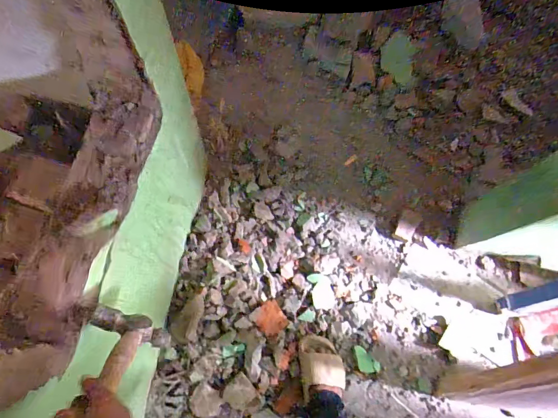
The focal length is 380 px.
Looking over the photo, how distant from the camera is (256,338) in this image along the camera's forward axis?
1.156 meters

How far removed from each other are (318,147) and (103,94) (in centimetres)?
83.4

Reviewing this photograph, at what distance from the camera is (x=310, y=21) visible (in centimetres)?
129.9

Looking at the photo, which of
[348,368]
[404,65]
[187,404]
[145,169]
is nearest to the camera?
[145,169]

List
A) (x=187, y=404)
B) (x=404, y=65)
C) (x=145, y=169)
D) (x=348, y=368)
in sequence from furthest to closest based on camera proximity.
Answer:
1. (x=404, y=65)
2. (x=348, y=368)
3. (x=187, y=404)
4. (x=145, y=169)

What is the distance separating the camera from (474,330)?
1263mm

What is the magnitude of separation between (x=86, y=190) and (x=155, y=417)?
0.739m

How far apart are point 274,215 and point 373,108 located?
0.548 meters

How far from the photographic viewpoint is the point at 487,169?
1.264 metres

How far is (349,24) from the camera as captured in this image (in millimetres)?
1324

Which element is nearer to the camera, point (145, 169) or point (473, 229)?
point (145, 169)

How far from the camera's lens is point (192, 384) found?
1.107 m

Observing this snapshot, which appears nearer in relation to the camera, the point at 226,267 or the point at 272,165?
the point at 226,267

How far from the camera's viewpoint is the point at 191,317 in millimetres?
1140

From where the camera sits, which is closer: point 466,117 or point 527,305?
point 527,305

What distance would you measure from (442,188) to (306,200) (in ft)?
1.578

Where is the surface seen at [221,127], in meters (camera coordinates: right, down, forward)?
(-0.206, -0.292, 1.351)

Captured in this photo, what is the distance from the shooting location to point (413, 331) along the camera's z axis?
49.44 inches

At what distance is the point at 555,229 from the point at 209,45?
4.136 ft

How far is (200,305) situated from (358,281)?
53.1 cm

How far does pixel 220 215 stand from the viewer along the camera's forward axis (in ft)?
4.114

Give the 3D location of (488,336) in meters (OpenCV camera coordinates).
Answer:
(0.702, 0.427, 1.260)

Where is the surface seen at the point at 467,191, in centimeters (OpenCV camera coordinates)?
(64.9, -6.1, 129.6)
